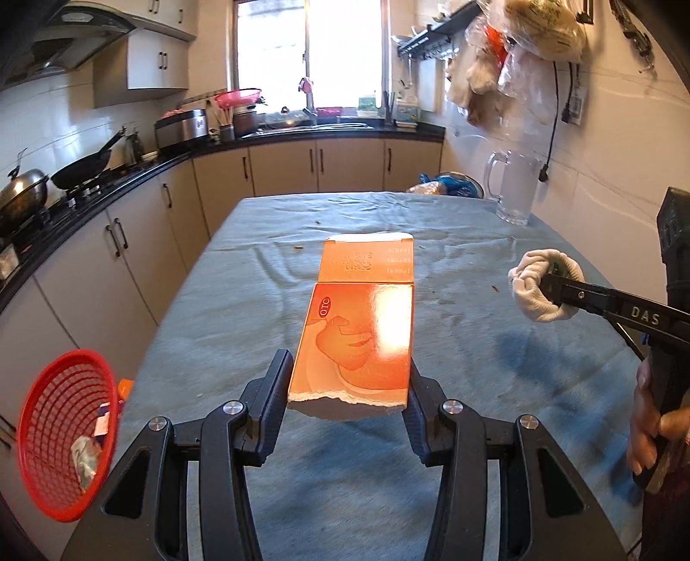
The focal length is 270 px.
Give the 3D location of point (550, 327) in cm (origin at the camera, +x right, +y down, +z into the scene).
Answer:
(24.3, 4.7, 23.8)

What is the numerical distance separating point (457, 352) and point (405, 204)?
366mm

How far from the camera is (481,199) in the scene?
1.869 ft

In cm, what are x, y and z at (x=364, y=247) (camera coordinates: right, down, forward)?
(1.0, -2.0, 12.9)

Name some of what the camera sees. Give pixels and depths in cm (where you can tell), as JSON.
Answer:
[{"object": "counter", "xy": [130, 173]}, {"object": "red mesh basket", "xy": [55, 430]}, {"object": "blue-and-yellow bag", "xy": [447, 181], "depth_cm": 88.8}, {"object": "torn orange carton", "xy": [360, 320], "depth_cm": 10.9}, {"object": "blue-grey tablecloth", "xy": [268, 302], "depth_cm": 27.2}, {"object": "glass pitcher", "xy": [514, 189]}]

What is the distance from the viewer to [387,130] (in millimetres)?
1251

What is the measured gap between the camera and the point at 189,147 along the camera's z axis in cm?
118.2

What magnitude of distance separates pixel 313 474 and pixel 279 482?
0.075 feet

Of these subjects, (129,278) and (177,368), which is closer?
(177,368)

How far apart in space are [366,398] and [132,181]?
45.99 inches

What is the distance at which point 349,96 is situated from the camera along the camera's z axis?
1.576 metres

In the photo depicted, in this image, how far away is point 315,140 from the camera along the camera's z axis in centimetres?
125.9

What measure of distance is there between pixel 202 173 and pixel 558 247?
1.637 metres

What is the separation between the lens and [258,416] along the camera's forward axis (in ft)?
0.240

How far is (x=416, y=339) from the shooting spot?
0.233m

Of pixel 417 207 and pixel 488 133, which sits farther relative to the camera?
pixel 488 133

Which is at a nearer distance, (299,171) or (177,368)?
(177,368)

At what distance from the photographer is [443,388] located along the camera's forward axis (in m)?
0.191
